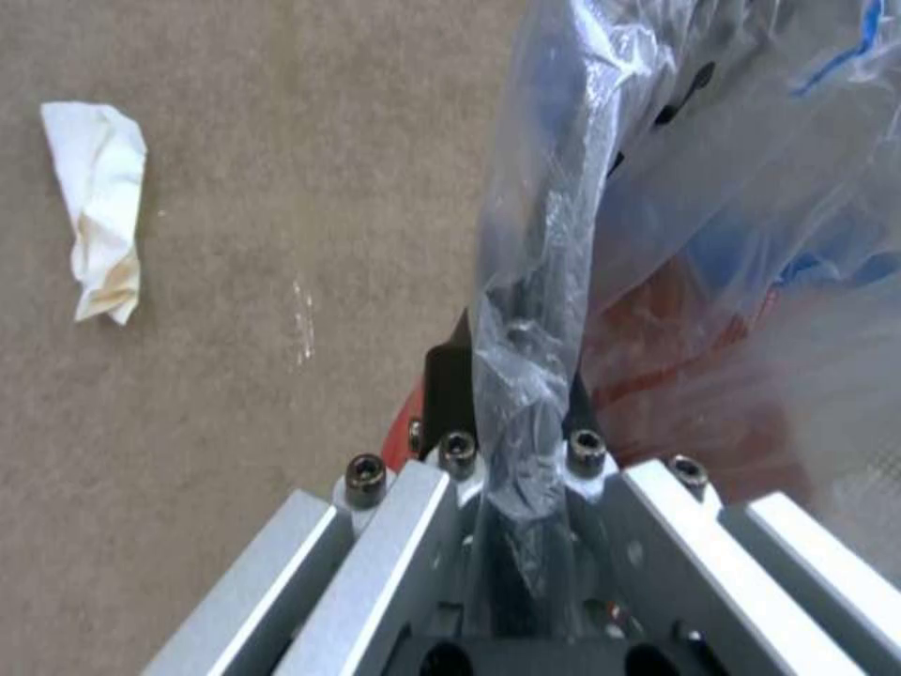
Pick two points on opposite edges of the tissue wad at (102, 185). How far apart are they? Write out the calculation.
Real size ≈ 21.4 cm
Opposite edges: (89, 103), (125, 324)
Size in pixels = √((125 - 89)² + (324 - 103)²) = 224 px
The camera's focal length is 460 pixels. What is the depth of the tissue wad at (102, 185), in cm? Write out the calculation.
Distance = focal length × real size / size in pixels = 460 × 21.4 / 224 = 43.9 cm
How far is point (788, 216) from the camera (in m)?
0.16
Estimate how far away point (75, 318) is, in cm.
43.7
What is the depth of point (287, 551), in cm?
7.3
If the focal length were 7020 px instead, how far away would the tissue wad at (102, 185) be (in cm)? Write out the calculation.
Distance = focal length × real size / size in pixels = 7020 × 21.4 / 224 = 670.7 cm
